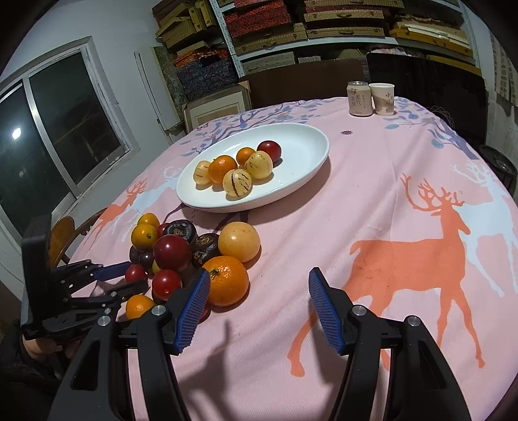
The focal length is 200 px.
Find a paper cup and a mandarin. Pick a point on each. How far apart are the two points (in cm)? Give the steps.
Paper cup: at (383, 99), depth ≈ 36.3 cm
Mandarin: at (227, 280), depth ≈ 15.3 cm
Gap in the image plane ≈ 48.9 cm
Depth gap = 36.3 - 15.3 = 21.0 cm
Total distance = √(gap in the image plane² + depth gap²) = √(48.9² + 21.0²) = 53.2 cm
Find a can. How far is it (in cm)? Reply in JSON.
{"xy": [358, 99], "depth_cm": 38.5}
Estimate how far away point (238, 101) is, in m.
1.296
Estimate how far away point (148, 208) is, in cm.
34.9
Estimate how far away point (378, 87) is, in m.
0.345
